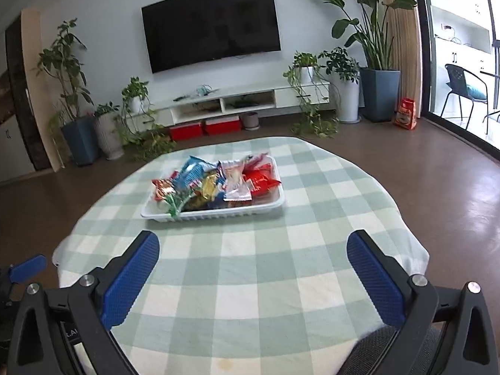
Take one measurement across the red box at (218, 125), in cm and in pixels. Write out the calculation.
Real size ~ 33.2 cm
Edges: (205, 128), (240, 122)
Apparent size = sqrt((240 - 205)**2 + (128 - 122)**2) = 36 px
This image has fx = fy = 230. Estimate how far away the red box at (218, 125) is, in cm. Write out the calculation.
Depth = focal length * real size / apparent size = 230 * 33.2 / 36 = 212.1 cm
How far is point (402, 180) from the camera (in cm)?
117.5
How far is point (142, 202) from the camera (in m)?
0.472
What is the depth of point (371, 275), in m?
0.079
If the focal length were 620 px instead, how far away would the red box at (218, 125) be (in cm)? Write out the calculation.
Depth = focal length * real size / apparent size = 620 * 33.2 / 36 = 571.8 cm
